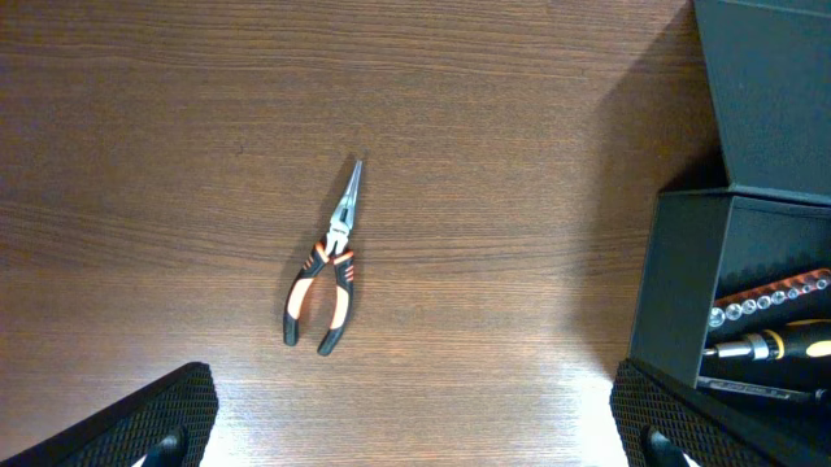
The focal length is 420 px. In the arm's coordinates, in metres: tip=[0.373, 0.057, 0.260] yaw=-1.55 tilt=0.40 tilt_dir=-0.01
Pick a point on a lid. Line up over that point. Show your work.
Lid: pixel (766, 38)
Spot straight below the gripper: (411, 255)
Offset right in the image ≈ 0.288 m
Offset up in the image ≈ 0.181 m
Image right, in the arm's axes = (cos(yaw), sin(yaw)) = (cos(-1.55), sin(-1.55)) = (0.021, -1.000)
Image up, in the arm's axes = (-sin(yaw), cos(yaw)) = (1.000, 0.021)
Move = offset right · image right + offset up · image up = 0.288 · (0.021, -1.000) + 0.181 · (1.000, 0.021) = (0.187, -0.284) m
New position = tip + move = (0.373, 0.057) + (0.187, -0.284) = (0.560, -0.227) m
Distance to move = √(0.187² + (-0.284)²) = 0.340 m
Lined up already (within 0.02 m)? 0.340 ≥ 0.02, so no
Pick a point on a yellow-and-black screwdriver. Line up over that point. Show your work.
Yellow-and-black screwdriver: pixel (800, 341)
Spot straight below the gripper: (411, 255)
Offset right in the image ≈ 0.329 m
Offset up in the image ≈ -0.070 m
Image right, in the arm's axes = (cos(yaw), sin(yaw)) = (cos(-1.55), sin(-1.55)) = (0.021, -1.000)
Image up, in the arm's axes = (-sin(yaw), cos(yaw)) = (1.000, 0.021)
Move = offset right · image right + offset up · image up = 0.329 · (0.021, -1.000) + (-0.070) · (1.000, 0.021) = (-0.063, -0.330) m
New position = tip + move = (0.373, 0.057) + (-0.063, -0.330) = (0.310, -0.273) m
Distance to move = √((-0.063)² + (-0.330)²) = 0.336 m
Lined up already (within 0.02 m)? 0.336 ≥ 0.02, so no
